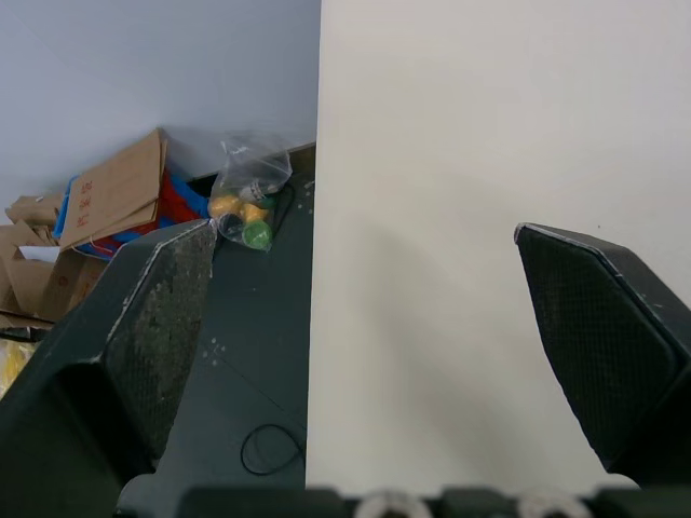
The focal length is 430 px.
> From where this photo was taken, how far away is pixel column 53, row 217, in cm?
roughly 95.9 cm
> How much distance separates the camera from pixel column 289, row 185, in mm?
roughly 1035 mm
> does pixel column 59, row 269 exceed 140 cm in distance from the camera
no
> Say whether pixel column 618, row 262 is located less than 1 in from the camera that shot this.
no
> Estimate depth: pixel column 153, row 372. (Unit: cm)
roughly 6.5 cm
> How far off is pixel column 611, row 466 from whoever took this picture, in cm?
roughly 6.6 cm
